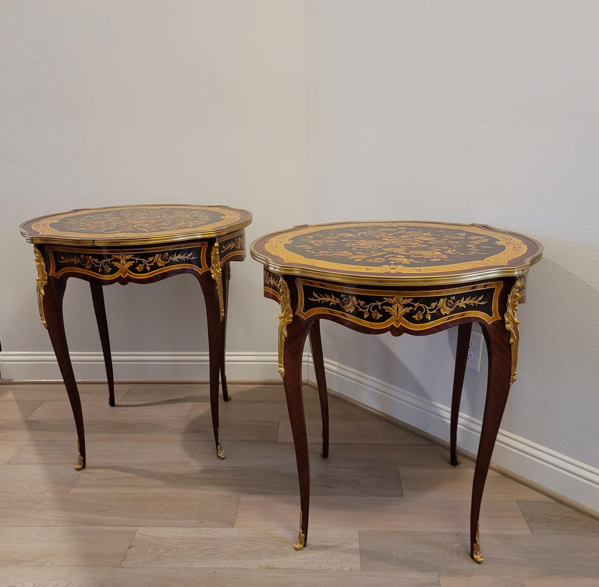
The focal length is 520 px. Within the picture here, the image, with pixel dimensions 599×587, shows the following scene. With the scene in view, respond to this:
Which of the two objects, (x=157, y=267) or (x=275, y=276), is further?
(x=157, y=267)

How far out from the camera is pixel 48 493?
1708 mm

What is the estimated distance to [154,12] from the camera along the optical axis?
7.13 ft

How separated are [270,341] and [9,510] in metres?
1.25

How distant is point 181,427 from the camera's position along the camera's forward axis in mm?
2119

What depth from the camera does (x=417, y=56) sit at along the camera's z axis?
1777 millimetres

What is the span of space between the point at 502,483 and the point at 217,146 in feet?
5.65

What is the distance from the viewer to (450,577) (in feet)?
4.33

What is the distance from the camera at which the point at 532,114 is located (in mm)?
1508

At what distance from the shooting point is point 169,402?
92.2 inches

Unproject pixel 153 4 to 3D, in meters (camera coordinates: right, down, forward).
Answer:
(-0.60, -1.19, 2.16)

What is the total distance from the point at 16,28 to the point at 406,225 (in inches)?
72.8

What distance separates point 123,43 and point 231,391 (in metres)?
1.59

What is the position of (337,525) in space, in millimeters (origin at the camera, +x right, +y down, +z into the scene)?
(110, 678, 1526)

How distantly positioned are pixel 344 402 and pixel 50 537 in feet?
4.06

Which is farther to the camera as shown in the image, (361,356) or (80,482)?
(361,356)

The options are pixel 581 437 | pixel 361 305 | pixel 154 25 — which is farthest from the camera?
pixel 154 25

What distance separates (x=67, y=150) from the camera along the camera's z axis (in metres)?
2.31

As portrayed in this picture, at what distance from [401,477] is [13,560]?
1174mm

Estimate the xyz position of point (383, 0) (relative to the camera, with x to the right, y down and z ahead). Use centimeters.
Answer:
(29, -103, 184)

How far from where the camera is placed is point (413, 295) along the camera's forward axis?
114cm

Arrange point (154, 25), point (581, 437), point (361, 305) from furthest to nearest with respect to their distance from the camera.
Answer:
point (154, 25) > point (581, 437) > point (361, 305)
